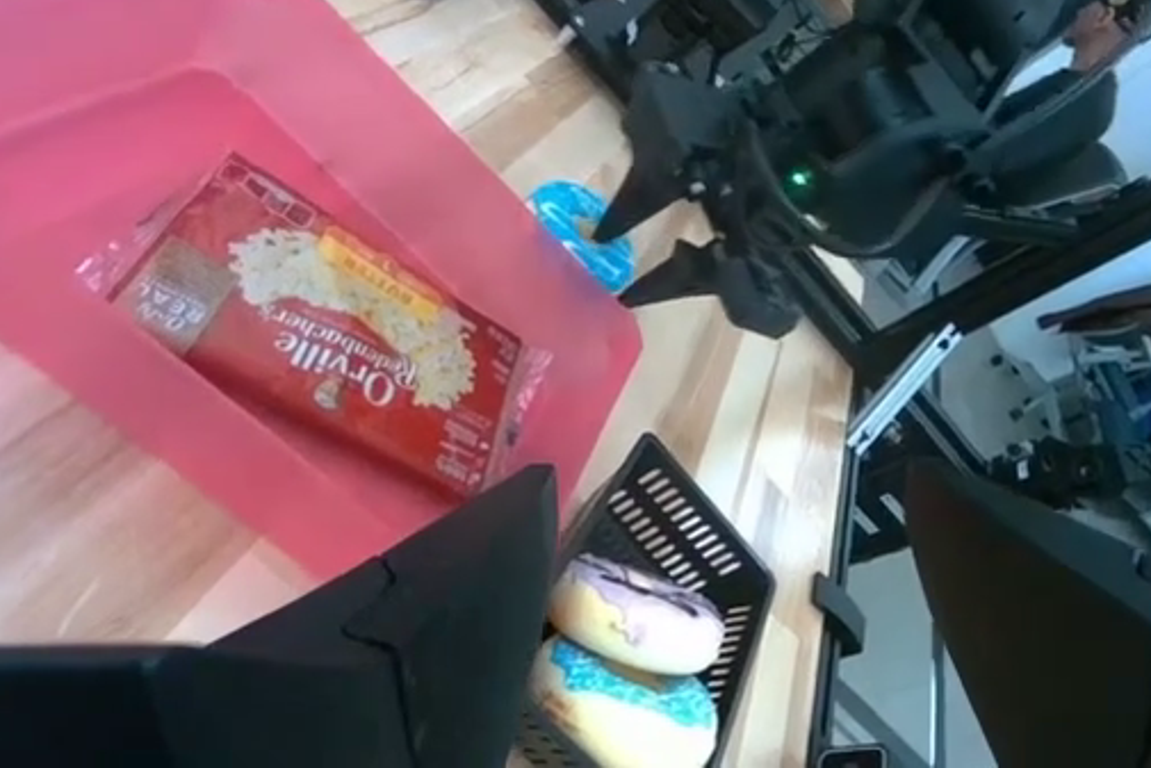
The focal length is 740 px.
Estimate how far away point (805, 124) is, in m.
0.33
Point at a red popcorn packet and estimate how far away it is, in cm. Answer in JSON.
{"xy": [276, 301], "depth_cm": 30.3}
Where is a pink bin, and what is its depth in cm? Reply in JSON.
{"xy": [135, 69], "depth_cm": 31.1}
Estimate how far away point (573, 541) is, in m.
0.32
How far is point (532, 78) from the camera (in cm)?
56.5
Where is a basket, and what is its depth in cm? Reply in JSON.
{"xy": [652, 525], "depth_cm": 39.4}
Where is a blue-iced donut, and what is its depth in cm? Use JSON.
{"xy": [637, 719], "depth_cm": 28.2}
